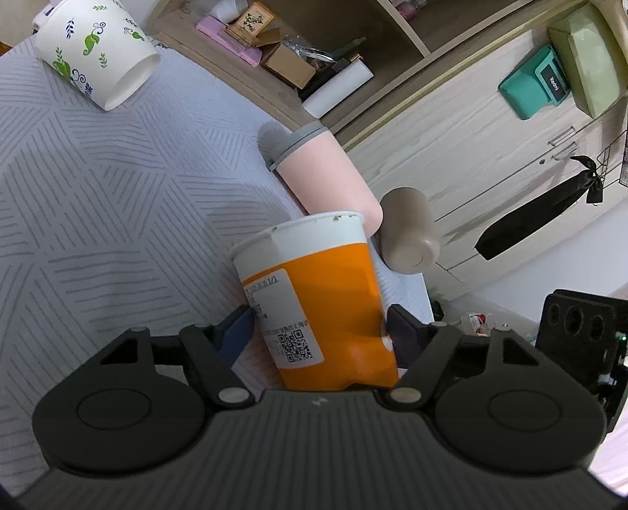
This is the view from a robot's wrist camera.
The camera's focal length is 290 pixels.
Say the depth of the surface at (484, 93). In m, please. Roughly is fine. Close to 0.49 m.
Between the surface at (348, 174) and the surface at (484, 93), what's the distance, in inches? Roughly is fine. They're about 19 in apart.
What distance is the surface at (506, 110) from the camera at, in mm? The depth is 514 mm.
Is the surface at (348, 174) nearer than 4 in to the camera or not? No
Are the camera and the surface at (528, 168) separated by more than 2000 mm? No
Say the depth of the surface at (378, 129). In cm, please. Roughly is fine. It's 57 cm away.
